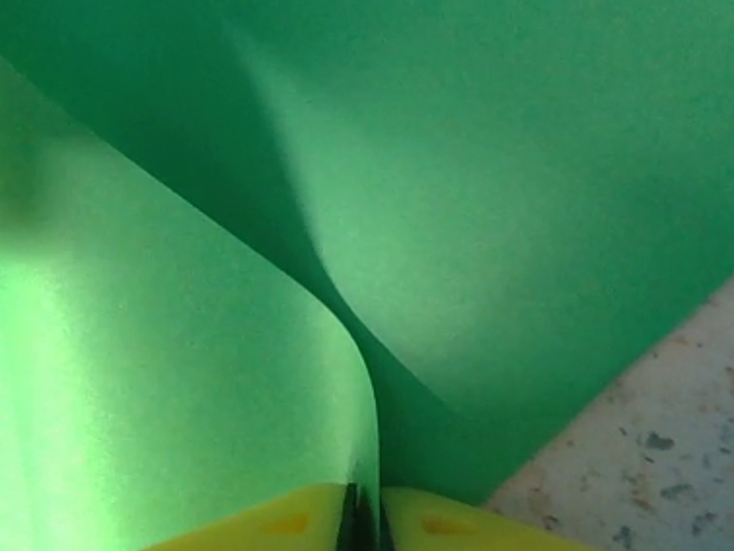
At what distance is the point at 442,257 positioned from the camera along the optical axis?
0.277 feet

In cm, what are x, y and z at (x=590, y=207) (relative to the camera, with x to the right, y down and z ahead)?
(2.3, -0.7, 7.8)

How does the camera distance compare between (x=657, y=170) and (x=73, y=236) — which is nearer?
(x=657, y=170)

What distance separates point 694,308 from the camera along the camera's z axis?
0.08 meters

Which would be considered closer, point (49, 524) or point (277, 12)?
point (277, 12)

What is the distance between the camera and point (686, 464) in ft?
0.26

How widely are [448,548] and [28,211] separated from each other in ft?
0.23

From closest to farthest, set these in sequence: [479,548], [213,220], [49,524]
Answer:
[479,548], [213,220], [49,524]

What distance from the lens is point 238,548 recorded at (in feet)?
0.24

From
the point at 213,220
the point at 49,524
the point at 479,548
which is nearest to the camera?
the point at 479,548

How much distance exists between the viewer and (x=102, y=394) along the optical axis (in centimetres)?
10.3

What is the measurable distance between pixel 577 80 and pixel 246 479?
6.4 centimetres

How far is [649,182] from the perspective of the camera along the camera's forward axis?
2.97 inches

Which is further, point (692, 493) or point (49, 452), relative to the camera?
point (49, 452)

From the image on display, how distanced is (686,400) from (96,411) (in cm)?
7.4

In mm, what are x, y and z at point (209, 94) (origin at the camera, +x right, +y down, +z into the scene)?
(-19, -22, 91)

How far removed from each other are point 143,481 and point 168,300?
0.03m

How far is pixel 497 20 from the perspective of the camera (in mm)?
77

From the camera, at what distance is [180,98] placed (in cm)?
9.3

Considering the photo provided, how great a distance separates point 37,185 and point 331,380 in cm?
4.7

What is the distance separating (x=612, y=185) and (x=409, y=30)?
0.088ft

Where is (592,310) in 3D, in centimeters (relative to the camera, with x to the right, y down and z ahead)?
(2.3, 0.4, 8.0)

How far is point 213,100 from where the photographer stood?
3.59 inches
